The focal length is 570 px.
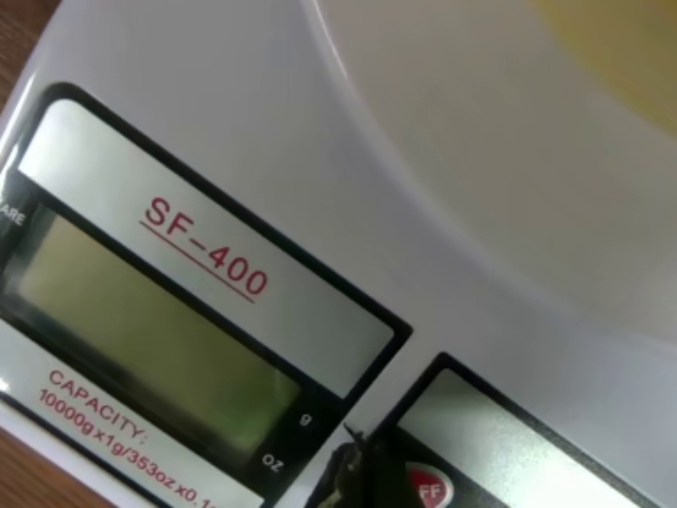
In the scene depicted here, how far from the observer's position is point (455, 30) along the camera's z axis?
0.229 feet

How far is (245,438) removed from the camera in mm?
100

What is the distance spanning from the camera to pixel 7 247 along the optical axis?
0.331ft

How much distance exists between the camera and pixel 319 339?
93 mm

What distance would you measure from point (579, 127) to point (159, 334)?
2.87 inches

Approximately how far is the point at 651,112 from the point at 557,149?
0.012 m

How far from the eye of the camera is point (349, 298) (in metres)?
0.091

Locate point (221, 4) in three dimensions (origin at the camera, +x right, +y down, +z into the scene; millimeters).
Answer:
(-17, -37, 88)

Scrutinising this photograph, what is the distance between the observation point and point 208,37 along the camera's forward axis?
0.292ft

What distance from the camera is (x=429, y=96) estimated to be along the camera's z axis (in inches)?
2.87

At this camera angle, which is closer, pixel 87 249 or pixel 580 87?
pixel 580 87

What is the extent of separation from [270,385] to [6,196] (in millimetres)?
54

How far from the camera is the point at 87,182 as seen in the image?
9.6 cm

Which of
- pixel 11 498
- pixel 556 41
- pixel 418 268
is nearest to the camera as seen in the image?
pixel 556 41

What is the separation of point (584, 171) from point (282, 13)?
0.162 feet

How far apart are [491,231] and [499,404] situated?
3.1cm

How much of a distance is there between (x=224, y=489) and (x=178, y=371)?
0.076ft

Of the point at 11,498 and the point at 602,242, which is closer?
the point at 602,242

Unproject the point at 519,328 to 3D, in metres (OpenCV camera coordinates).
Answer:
(0.028, 0.012, 0.087)

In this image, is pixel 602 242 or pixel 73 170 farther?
pixel 73 170

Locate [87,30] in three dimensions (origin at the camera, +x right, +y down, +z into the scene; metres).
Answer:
(-0.039, -0.034, 0.092)

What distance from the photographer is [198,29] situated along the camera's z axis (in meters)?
0.089

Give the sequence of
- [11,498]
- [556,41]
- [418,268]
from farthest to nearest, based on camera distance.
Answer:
[11,498] > [418,268] > [556,41]
